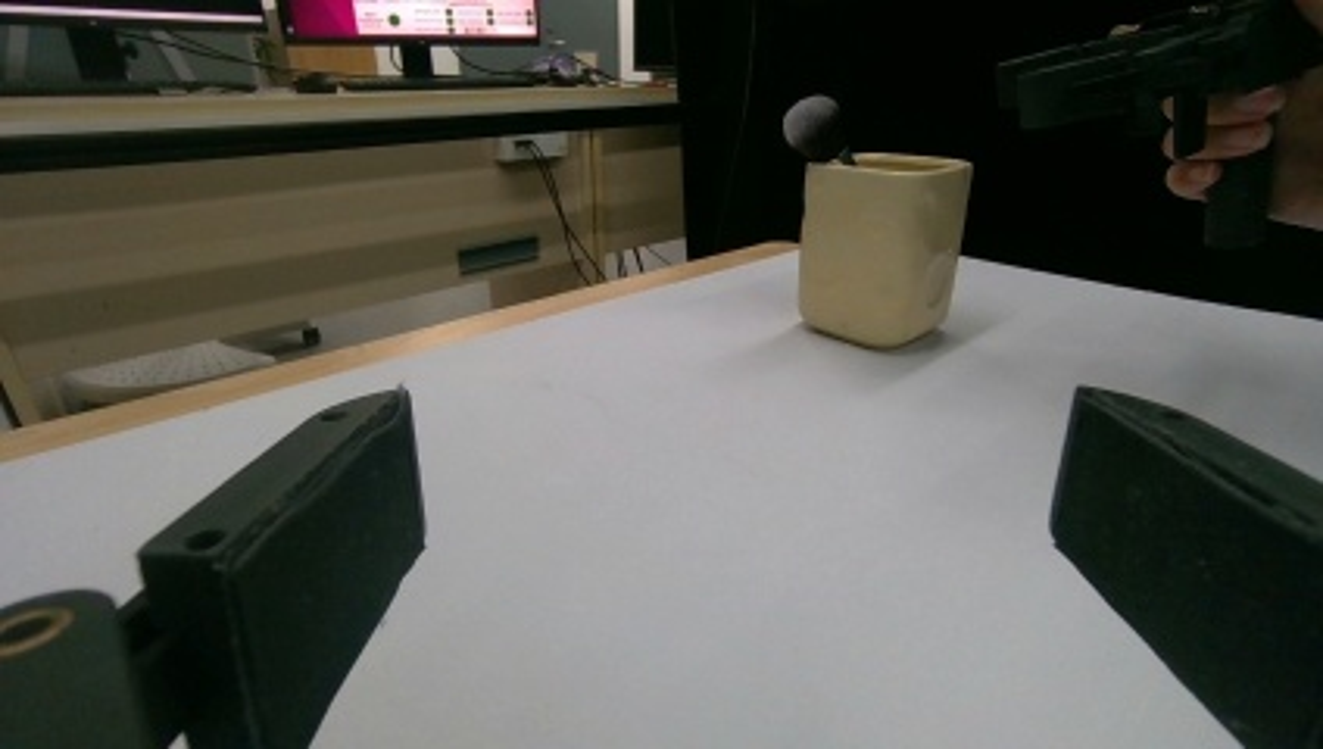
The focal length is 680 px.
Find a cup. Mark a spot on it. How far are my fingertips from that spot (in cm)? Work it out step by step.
Where the fingertips would meet: at (720, 419), depth ~ 11.4 cm
Cup: at (884, 204), depth ~ 38.7 cm
Forward = object depth - fingertip depth = 38.7 - 11.4 = 27.3 cm
Right of the fingertips ~ 11.7 cm
Down from the fingertips ~ -10.5 cm
Total distance = sqrt(forward**2 + right**2 + down**2) = sqrt(27.3**2 + 11.7**2 + (-10.5)**2) = 31.5 cm
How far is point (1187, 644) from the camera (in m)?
0.071
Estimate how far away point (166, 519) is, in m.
0.271
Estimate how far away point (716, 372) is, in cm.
39.9
